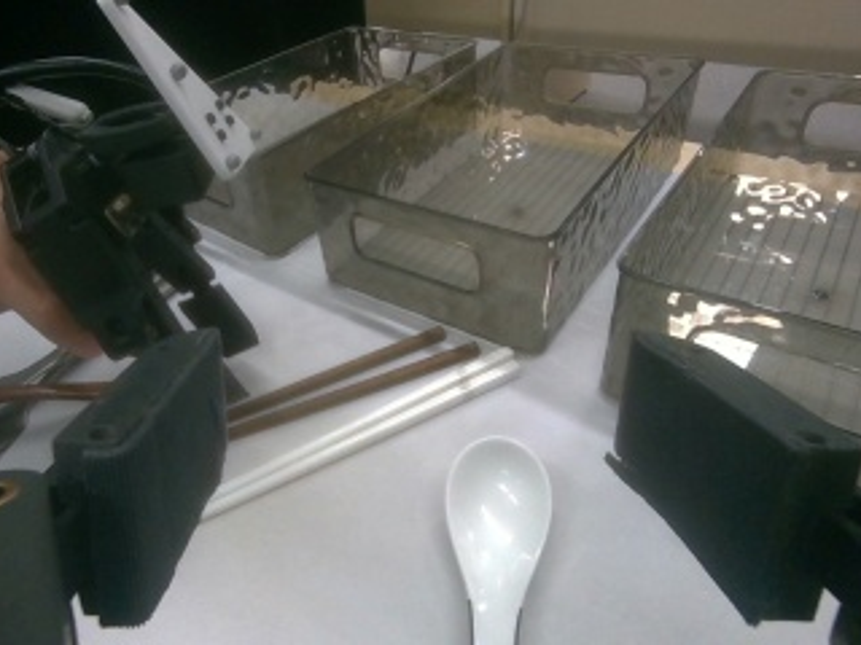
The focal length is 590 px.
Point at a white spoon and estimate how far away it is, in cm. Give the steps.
Location: (496, 503)
Edge pixels: (453, 541), (544, 541)
Apparent size = 544 - 453 = 91 px
True size ~ 3.5 cm
Depth = focal length * true size / apparent size = 590 * 3.5 / 91 = 22.7 cm
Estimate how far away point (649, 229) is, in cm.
26.7
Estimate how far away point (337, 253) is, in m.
0.36
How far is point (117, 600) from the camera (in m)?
0.07
